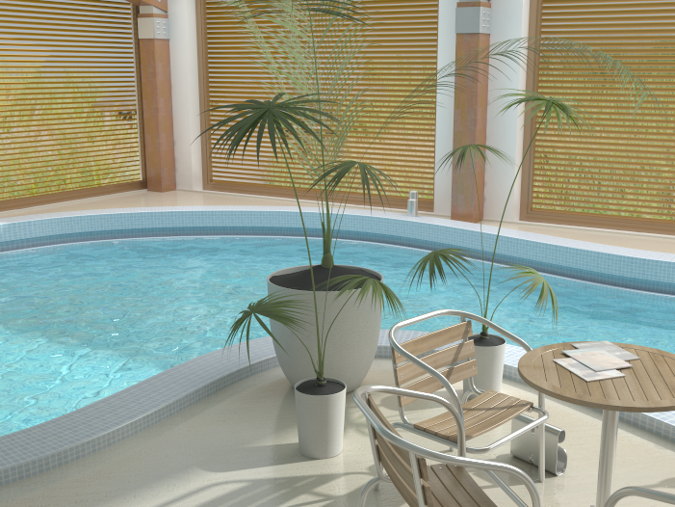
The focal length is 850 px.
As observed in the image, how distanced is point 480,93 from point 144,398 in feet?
21.3

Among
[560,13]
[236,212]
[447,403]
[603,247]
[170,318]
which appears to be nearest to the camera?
[447,403]

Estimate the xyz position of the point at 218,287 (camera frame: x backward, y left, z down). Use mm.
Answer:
(-8250, 1146, 330)

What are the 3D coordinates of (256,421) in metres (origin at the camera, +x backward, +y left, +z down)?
(-4.46, 0.42, 0.88)

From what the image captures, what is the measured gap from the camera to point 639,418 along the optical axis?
14.2 ft

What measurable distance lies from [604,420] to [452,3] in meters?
7.86

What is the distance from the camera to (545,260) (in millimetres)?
8694

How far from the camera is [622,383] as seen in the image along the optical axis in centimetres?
298

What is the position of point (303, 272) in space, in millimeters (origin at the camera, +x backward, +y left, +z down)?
(-4807, 189, 106)

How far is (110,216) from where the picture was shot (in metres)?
10.5

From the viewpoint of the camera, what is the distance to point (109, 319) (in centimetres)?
722

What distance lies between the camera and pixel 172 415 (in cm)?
454

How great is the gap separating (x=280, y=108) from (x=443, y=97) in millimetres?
7187

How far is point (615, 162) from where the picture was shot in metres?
9.87

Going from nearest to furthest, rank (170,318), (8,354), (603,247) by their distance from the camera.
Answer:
(8,354) < (170,318) < (603,247)

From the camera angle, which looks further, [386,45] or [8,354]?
[386,45]

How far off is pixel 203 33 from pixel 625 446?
991 cm

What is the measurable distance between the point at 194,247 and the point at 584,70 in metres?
5.02

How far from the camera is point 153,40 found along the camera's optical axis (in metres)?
12.3

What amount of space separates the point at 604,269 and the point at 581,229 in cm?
160

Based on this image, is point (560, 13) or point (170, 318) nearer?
point (170, 318)

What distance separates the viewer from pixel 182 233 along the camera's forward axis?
10816mm

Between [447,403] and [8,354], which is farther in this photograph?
[8,354]
